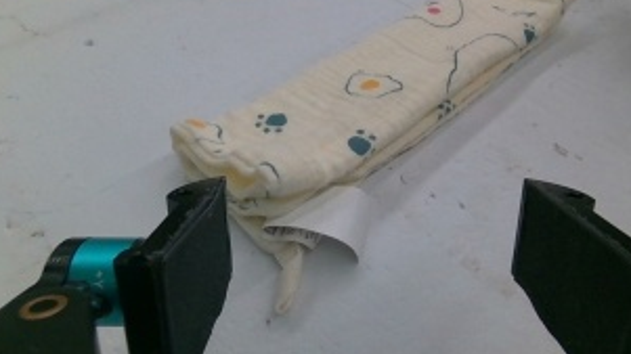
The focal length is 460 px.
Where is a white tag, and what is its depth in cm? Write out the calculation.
Pixel: (334, 214)
Edge pixels: (312, 248), (323, 193)
Apparent span = √((323 - 312)² + (248 - 193)²) = 56 px
Actual span ≈ 2.4 cm
Depth = focal length × actual span / apparent span = 460 × 2.4 / 56 = 19.7 cm
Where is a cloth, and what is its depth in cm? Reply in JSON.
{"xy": [296, 145], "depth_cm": 19.5}
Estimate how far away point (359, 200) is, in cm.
19.8
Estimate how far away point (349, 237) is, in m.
0.185
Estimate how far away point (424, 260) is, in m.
0.196
